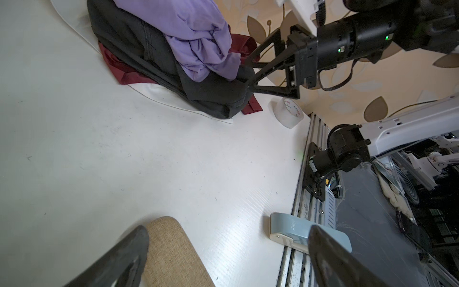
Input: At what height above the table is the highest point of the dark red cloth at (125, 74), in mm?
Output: 16 millimetres.
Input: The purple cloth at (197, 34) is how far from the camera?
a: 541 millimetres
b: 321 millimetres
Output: b
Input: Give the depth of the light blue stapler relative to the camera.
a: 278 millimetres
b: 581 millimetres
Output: a
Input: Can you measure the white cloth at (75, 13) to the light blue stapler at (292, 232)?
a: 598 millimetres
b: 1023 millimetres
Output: a
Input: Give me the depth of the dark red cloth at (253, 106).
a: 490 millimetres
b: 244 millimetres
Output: a
